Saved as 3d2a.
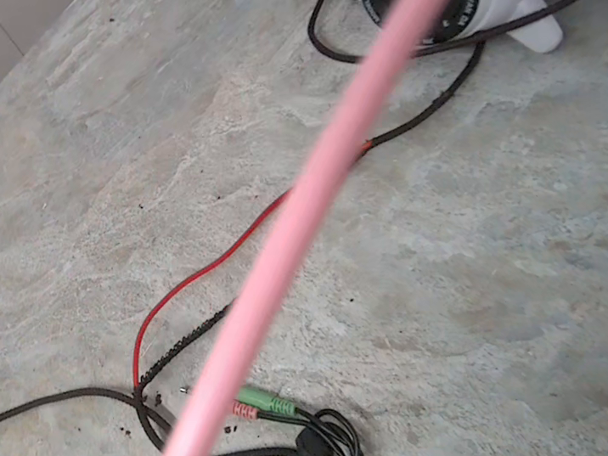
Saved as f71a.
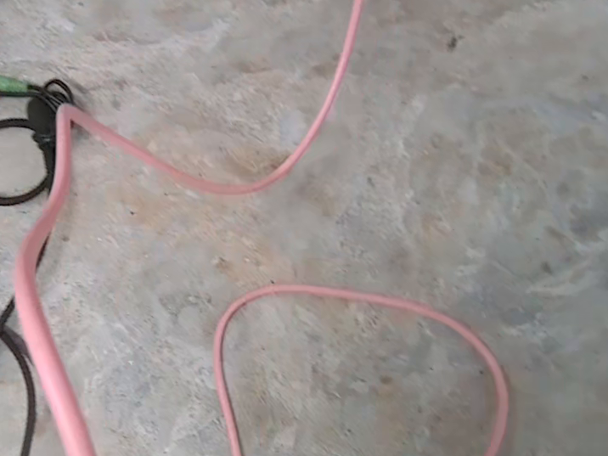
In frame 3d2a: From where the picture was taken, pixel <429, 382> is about 307 mm away.
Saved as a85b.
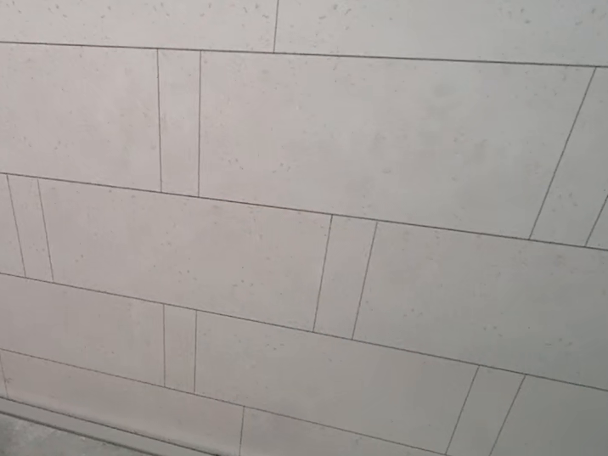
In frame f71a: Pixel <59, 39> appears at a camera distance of 331 mm.
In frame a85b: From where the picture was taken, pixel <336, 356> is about 632 mm away.
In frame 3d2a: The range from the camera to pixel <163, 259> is 371 mm.
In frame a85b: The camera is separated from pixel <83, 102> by 510 mm.
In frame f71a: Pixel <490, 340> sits 313 mm from the camera.
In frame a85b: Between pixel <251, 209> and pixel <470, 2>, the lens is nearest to pixel <470, 2>.
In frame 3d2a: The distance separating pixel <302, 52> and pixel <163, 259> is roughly 171 mm.
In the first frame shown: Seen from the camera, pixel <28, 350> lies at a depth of 357 mm.
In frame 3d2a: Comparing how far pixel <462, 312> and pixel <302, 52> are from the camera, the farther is pixel <302, 52>.
